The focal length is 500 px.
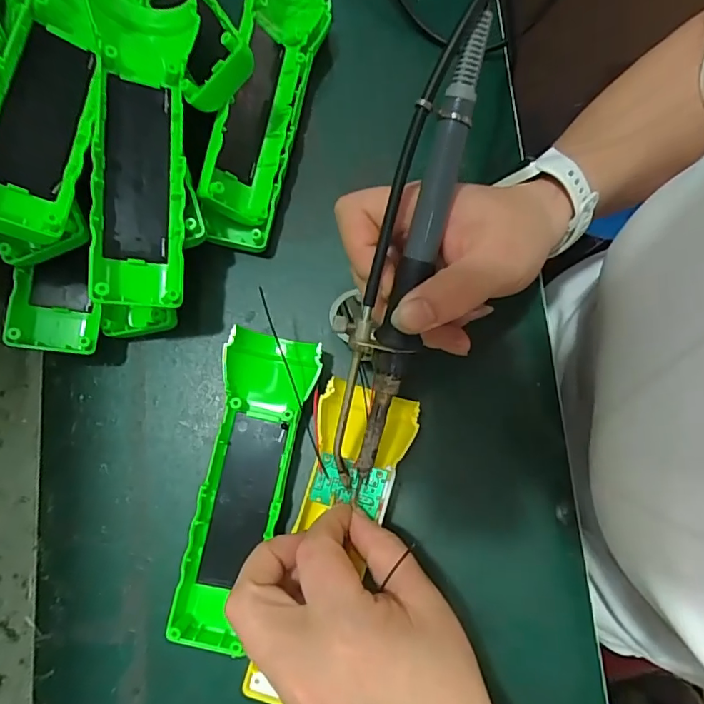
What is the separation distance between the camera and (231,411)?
270 mm

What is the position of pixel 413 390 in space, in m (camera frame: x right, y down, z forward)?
(0.035, 0.022, 0.286)

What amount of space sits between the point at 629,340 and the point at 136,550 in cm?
28.0

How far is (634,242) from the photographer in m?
0.244

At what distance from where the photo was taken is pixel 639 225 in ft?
0.808

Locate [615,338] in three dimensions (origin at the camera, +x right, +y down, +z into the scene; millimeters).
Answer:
(133, -7, 252)

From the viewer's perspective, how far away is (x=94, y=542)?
0.902 feet

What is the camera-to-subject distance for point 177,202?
0.847ft

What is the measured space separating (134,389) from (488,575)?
0.225 meters

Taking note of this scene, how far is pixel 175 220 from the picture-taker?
0.260 m

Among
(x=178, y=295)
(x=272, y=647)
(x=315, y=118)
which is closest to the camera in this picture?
(x=272, y=647)

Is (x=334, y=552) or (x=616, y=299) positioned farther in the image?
(x=616, y=299)

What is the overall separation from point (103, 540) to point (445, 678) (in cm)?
19.5

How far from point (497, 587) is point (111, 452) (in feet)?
0.747

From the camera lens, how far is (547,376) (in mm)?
294

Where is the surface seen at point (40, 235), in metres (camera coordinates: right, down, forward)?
(-0.139, -0.052, 0.222)

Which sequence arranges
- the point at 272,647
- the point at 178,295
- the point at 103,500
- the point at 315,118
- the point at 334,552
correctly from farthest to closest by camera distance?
the point at 315,118 → the point at 103,500 → the point at 178,295 → the point at 334,552 → the point at 272,647

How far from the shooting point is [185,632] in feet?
0.856

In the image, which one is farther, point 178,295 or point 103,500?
point 103,500

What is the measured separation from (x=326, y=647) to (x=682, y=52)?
36.9 cm

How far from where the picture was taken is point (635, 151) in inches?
11.84

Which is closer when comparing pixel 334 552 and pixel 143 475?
pixel 334 552
